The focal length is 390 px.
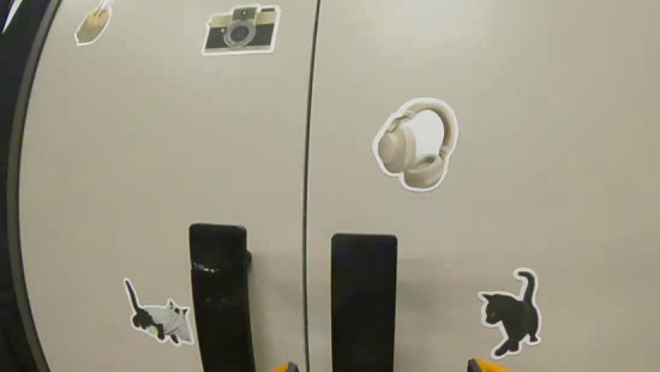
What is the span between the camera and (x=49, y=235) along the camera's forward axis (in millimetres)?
243

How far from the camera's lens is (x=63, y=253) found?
24.0 cm

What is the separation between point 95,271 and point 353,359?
19.7 cm

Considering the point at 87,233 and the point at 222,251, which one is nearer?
the point at 222,251

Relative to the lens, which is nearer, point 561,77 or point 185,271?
point 561,77

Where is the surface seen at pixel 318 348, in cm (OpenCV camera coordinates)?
(-0.9, 11.0, 21.1)

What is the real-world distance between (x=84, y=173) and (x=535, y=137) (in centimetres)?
29.8

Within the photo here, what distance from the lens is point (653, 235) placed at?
0.570 ft

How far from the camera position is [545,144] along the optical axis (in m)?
0.190

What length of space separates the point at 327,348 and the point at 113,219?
6.68 inches

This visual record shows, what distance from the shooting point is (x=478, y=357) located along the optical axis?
191 millimetres

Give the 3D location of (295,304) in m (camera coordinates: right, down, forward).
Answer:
(-0.021, 0.078, 0.213)

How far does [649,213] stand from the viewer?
0.175 metres

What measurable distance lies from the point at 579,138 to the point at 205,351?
0.821ft

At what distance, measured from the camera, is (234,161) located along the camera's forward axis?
220 millimetres

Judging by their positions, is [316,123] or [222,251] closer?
[222,251]

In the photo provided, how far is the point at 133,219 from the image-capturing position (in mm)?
230

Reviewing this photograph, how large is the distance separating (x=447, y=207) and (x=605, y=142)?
0.109 m

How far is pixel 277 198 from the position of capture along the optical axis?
21.5 cm

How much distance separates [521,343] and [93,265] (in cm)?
29.1

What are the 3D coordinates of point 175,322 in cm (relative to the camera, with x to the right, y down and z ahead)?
(-10.4, 10.0, 22.4)
